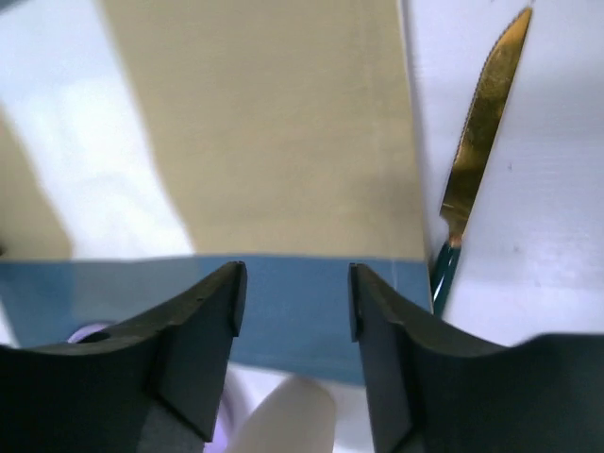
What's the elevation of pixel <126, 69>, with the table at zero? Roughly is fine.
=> Its height is 0.00 m.
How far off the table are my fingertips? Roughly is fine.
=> The drop is 0.08 m.
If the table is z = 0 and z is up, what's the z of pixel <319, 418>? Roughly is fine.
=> It's 0.02 m up.
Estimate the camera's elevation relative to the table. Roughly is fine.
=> It's 0.20 m up.
